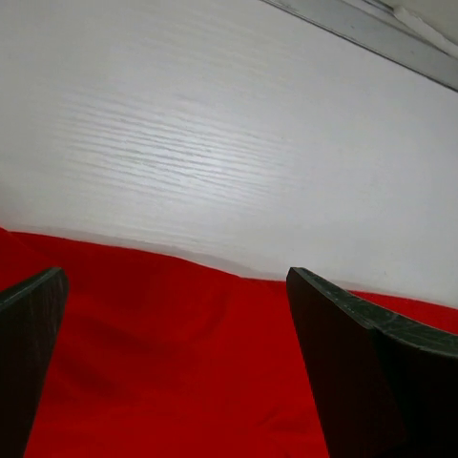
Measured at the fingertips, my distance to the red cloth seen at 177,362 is 8.4 cm.
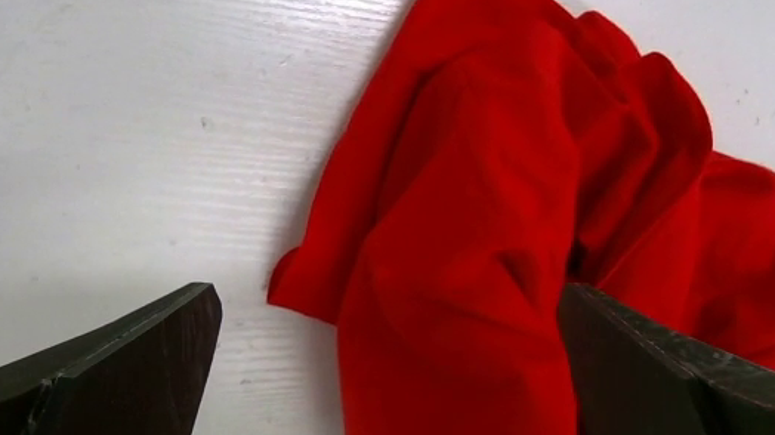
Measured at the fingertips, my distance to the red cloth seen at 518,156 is 7.1 cm.
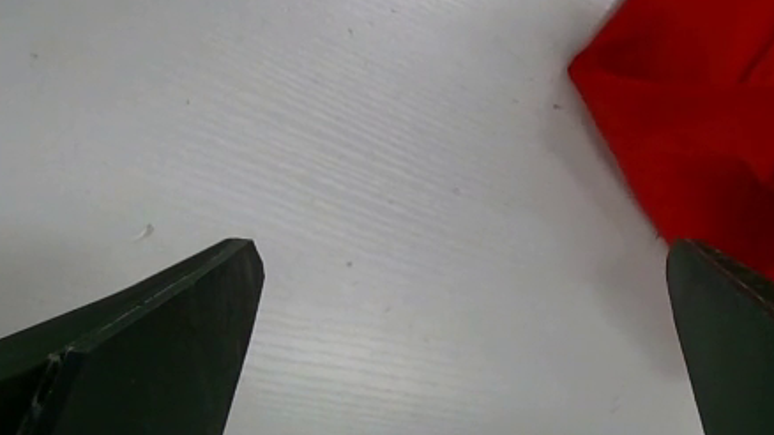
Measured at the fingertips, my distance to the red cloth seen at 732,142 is 15.3 cm.
